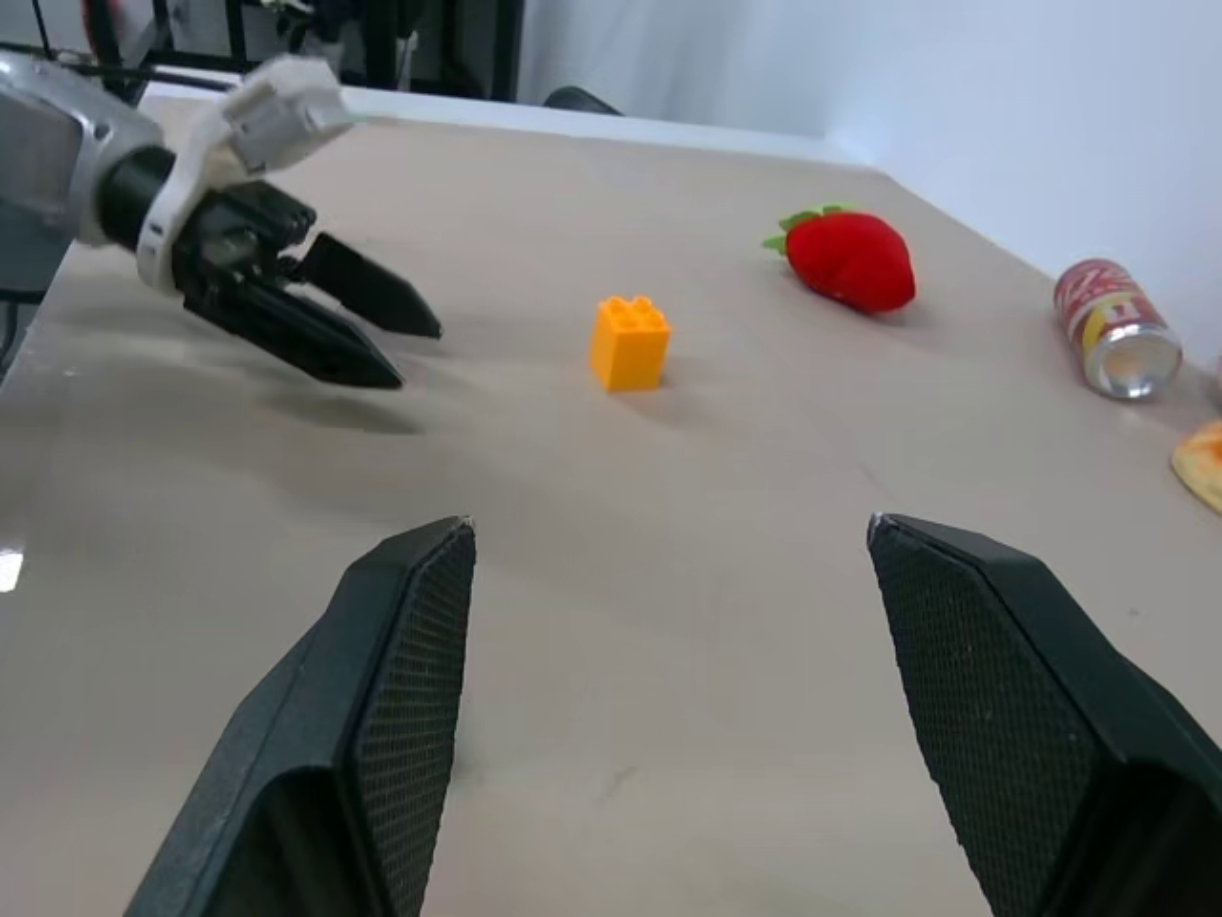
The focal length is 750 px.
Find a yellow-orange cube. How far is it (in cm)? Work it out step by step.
Pixel: (631, 329)
Edge pixels: (622, 391), (638, 296)
Apparent size = sqrt((638 - 622)**2 + (391 - 296)**2) = 96 px
True size ~ 5.1 cm
Distance = focal length * true size / apparent size = 750 * 5.1 / 96 = 39.8 cm
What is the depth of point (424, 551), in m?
0.082
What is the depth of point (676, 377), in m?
0.409
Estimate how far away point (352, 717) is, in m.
0.062
